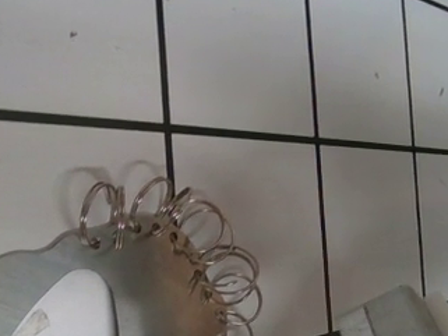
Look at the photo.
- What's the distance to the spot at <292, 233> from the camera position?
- 10.7 inches or so.
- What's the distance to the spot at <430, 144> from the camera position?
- 15.1 inches or so.
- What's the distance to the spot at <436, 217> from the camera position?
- 14.9 inches or so.
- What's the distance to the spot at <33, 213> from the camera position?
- 7.0 inches or so.
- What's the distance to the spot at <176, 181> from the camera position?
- 8.8 inches or so.
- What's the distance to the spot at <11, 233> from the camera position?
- 6.7 inches or so.
